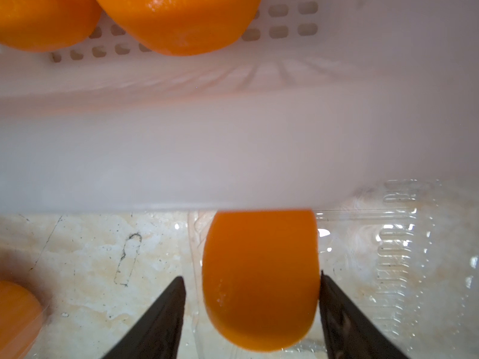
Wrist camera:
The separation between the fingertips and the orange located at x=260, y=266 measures 1.6 cm.
